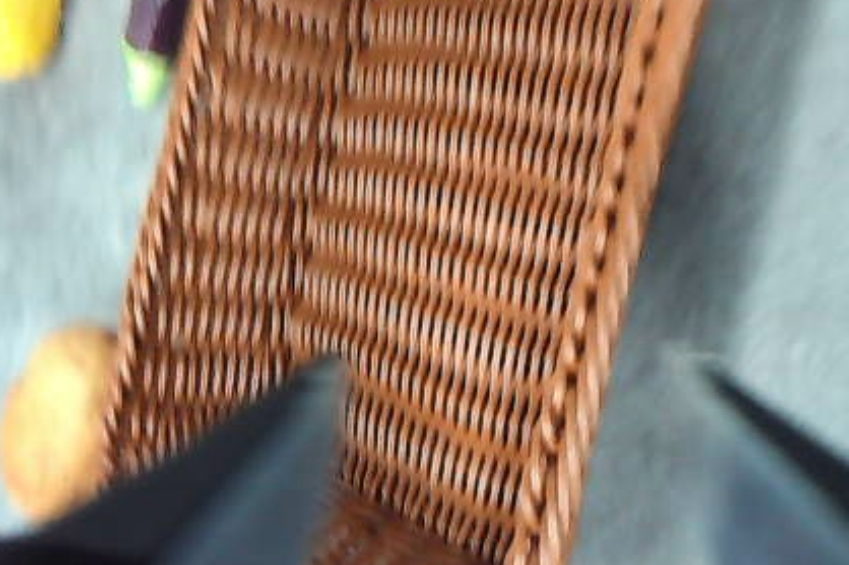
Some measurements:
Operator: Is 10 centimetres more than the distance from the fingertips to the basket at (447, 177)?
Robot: Nope
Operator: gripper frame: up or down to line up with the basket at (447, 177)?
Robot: Down
